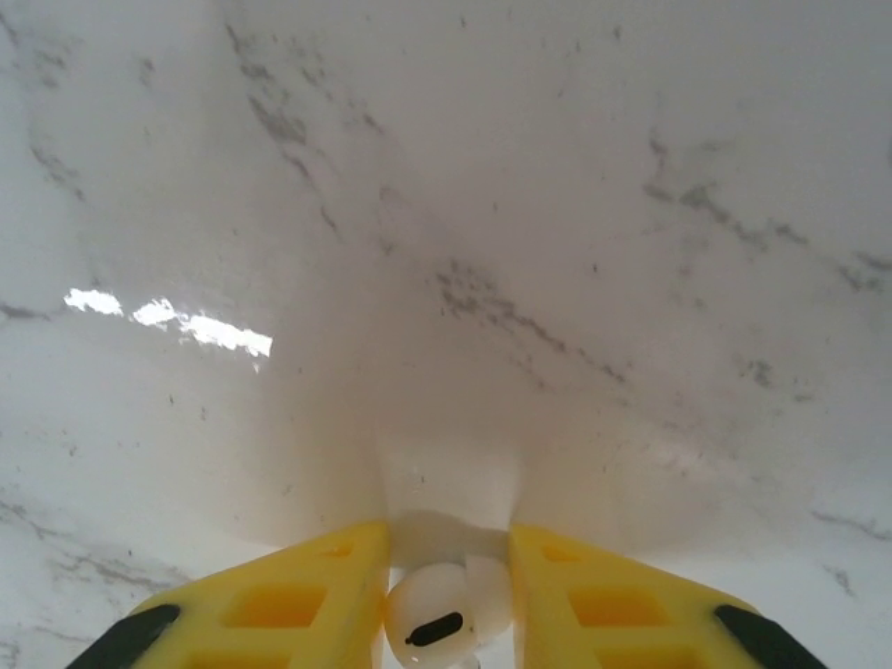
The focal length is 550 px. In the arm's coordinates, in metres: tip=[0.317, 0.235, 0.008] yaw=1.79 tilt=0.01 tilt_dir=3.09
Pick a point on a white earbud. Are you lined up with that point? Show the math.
White earbud: at (436, 618)
Spot straight below the gripper: (448, 547)
Error right in the image ≈ -0.001 m
Error up in the image ≈ -0.002 m
Image right, in the arm's axes = (cos(yaw), sin(yaw)) = (cos(1.79), sin(1.79)) = (-0.217, 0.976)
Image up, in the arm's axes = (-sin(yaw), cos(yaw)) = (-0.976, -0.217)
Move = error right × image right + error up × image up = -0.001 × (-0.217, 0.976) + (-0.002) × (-0.976, -0.217) = (0.002, -0.001) m
Goal = tip + move = (0.317, 0.235) + (0.002, -0.001) = (0.319, 0.234) m
Distance to move = √(0.002² + (-0.001)²) = 0.002 m
Lined up (within 0.02 m)? 0.002 < 0.02, so yes
